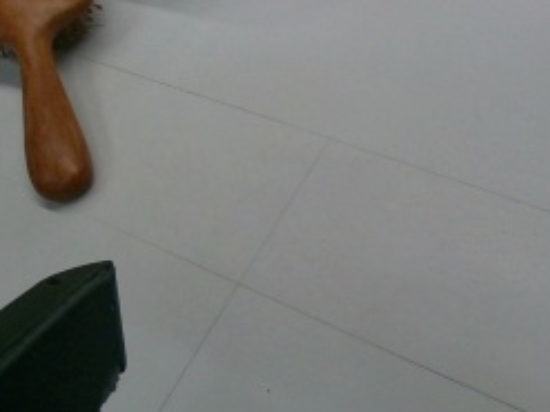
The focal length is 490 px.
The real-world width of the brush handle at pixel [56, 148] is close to 2.3 cm.
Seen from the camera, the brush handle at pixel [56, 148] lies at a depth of 23.4 cm.
